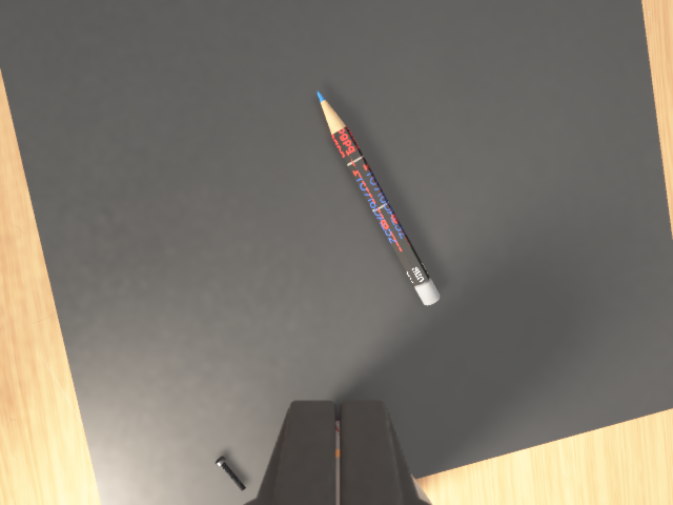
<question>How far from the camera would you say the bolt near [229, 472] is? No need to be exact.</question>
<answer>0.31 metres</answer>
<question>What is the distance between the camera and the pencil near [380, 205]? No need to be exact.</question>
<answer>0.31 metres</answer>
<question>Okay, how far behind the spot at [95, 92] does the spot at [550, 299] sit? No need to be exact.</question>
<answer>0.05 metres</answer>
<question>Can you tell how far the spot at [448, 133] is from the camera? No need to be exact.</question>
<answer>0.33 metres</answer>
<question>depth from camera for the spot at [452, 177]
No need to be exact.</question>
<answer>0.33 metres</answer>
